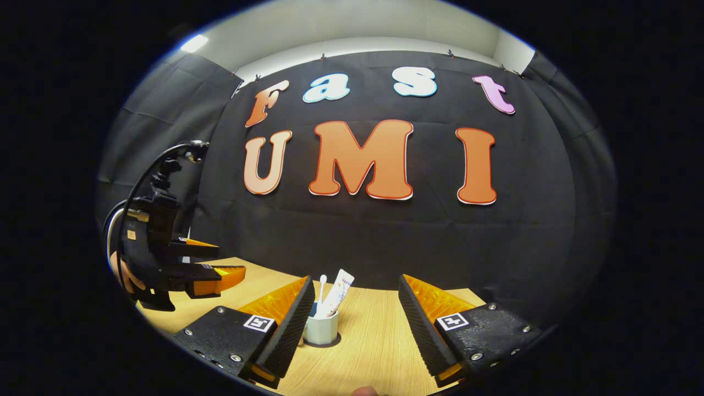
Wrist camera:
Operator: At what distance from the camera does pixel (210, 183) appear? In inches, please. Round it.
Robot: 28 inches.
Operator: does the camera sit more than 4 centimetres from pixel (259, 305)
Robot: Yes.
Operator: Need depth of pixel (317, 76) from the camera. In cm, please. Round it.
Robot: 65 centimetres.
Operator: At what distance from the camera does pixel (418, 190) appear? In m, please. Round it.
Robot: 0.52 metres.
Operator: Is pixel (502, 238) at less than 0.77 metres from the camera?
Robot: Yes.
